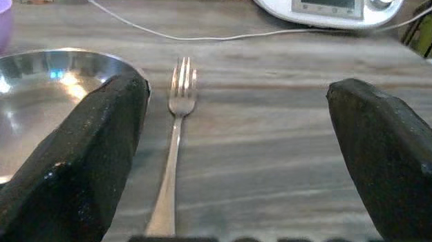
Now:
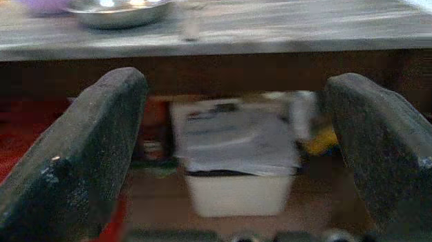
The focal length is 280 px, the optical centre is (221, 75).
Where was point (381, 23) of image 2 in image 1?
out of view
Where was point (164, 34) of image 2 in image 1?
hidden
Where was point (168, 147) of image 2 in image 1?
hidden
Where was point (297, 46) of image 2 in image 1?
out of view
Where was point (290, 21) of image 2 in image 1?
hidden
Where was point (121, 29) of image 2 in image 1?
hidden
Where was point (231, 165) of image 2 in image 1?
out of view
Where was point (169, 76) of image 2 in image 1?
out of view
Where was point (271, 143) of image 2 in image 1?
hidden
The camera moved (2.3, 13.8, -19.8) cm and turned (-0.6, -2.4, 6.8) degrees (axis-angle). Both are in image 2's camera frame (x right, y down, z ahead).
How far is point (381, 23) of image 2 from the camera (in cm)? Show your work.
Match in image 1: out of view, so can't triangulate
Depth by eye ≈ 36.4 cm
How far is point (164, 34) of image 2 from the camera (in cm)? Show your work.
Match in image 1: hidden, so can't triangulate
Depth by eye ≈ 34.6 cm
